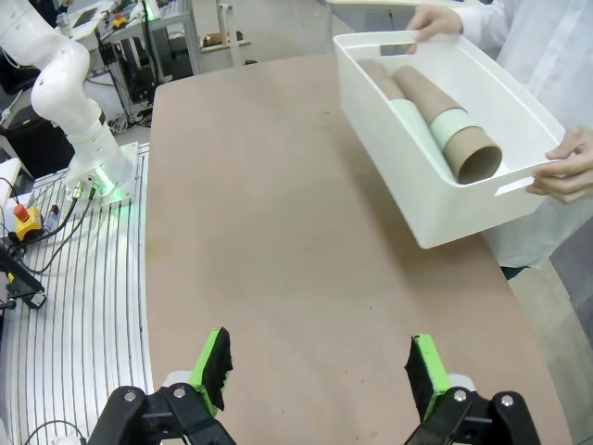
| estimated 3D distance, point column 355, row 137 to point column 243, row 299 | 43.3cm |
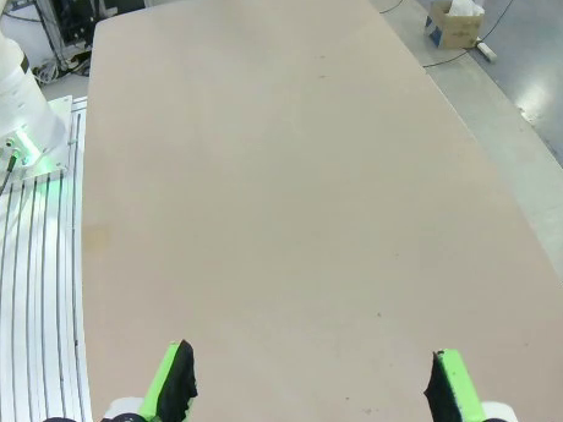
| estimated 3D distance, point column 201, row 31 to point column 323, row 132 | 38.1cm |
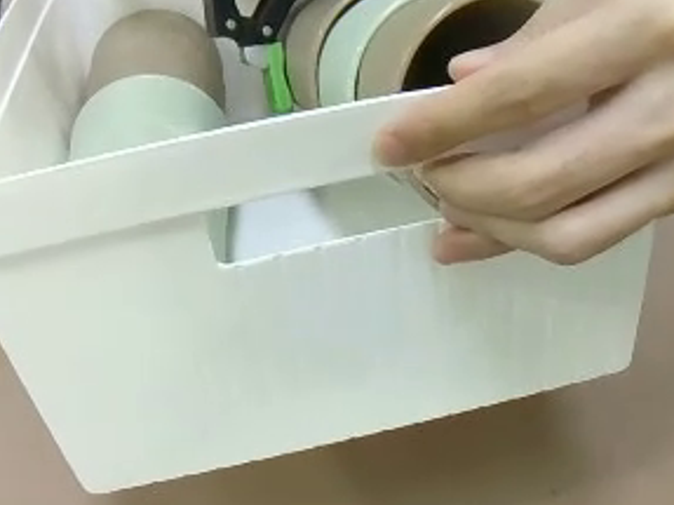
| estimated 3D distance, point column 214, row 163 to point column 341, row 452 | 28.4cm |
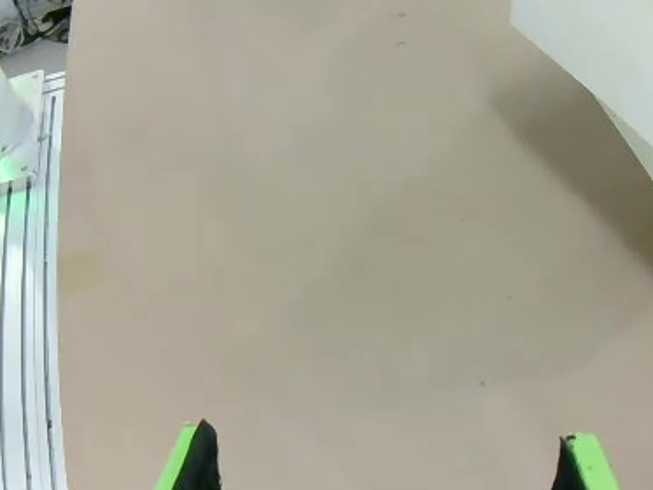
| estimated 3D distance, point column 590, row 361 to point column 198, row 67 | 54.2cm |
